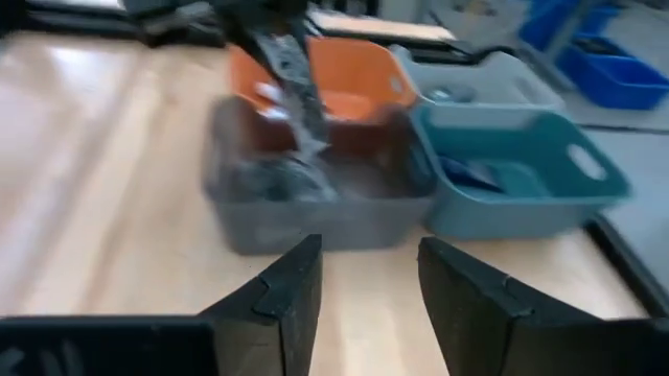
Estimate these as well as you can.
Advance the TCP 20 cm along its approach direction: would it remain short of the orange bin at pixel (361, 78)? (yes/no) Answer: yes
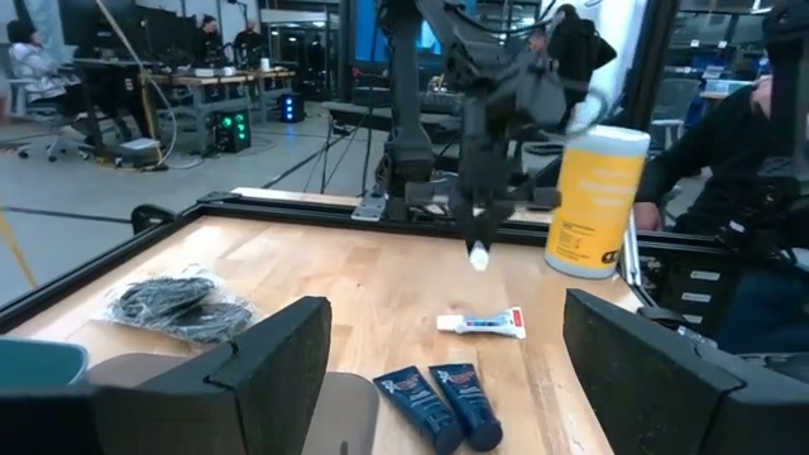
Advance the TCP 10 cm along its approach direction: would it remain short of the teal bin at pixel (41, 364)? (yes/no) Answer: yes
